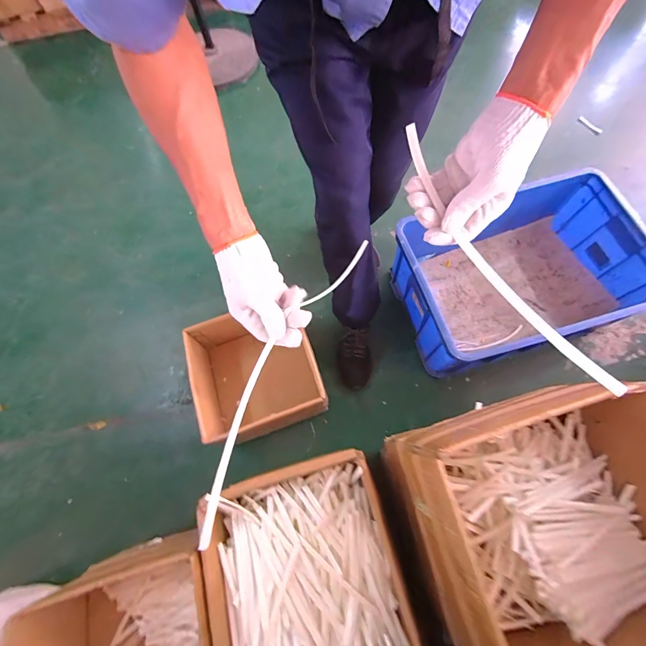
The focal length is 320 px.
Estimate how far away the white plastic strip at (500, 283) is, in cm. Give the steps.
Edge pixels: (406, 132), (620, 396)
Actual span ≈ 36.5 cm
Span in the image = √((620 − 406)² + (396 − 132)²) = 340 px
Distance = focal length × actual span ÷ span in the image = 320 × 36.5 ÷ 340 = 34.4 cm
